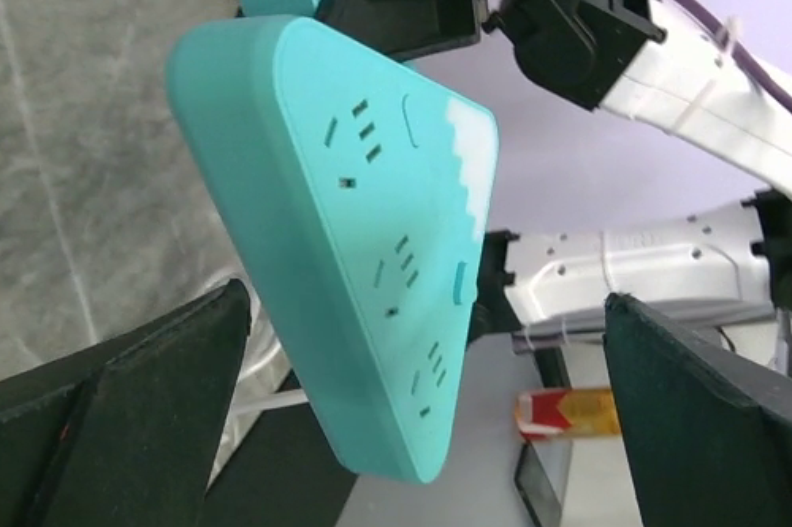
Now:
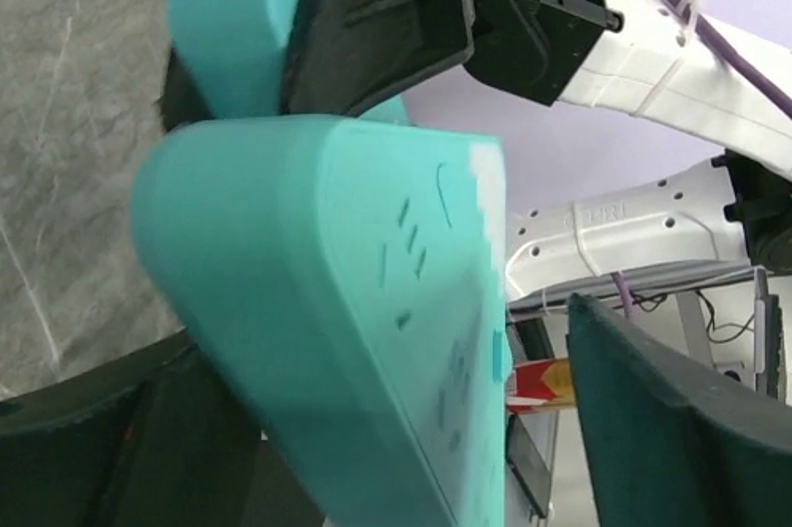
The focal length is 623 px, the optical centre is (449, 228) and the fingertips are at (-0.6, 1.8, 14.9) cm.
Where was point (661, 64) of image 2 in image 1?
[698, 81]
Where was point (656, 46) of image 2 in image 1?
[695, 65]
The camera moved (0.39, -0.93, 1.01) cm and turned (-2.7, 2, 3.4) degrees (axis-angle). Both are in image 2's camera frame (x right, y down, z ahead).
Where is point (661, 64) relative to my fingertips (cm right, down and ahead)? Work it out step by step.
Match in image 1: (698, 81)
Lens distortion: too large to triangulate
Estimated depth ≈ 31.3 cm
Right of the camera = (x - centre x) × depth / focal length = (661 - 449) × 31.3 / 623 = 10.7 cm
Down from the camera = (y - centre y) × depth / focal length = (64 - 228) × 31.3 / 623 = -8.2 cm
Offset = (right, down, depth) - fingertips = (10.7, -8.2, 31.3) - (-0.6, 1.8, 14.9) = (11.3, -10.0, 16.4) cm
Is that point where the fingertips would close? no
